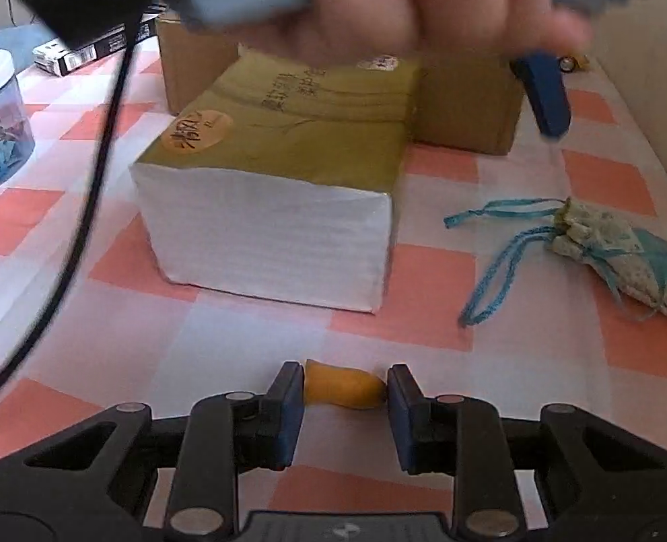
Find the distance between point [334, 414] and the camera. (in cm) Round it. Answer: In camera coordinates, point [334, 414] has a depth of 16 centimetres.
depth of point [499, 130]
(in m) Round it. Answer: In this image, the depth of point [499, 130] is roughly 0.27 metres.
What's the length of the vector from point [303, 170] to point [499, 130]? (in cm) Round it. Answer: The real-world distance between point [303, 170] and point [499, 130] is approximately 16 centimetres.
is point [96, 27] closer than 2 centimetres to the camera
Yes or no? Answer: No
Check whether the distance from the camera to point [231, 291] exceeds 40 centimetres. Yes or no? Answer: No
